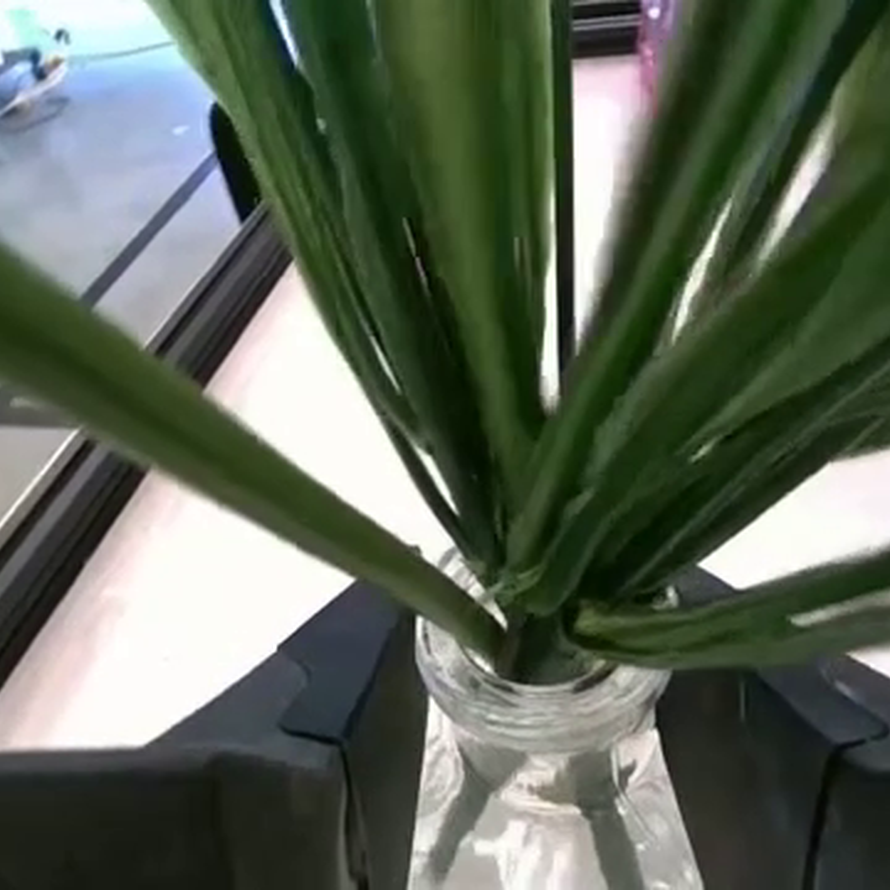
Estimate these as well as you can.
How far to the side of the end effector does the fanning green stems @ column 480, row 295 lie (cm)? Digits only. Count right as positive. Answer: -0.8
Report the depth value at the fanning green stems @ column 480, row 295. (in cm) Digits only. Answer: 6.8
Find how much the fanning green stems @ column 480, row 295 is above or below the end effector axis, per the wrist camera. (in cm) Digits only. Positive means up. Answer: +4.5
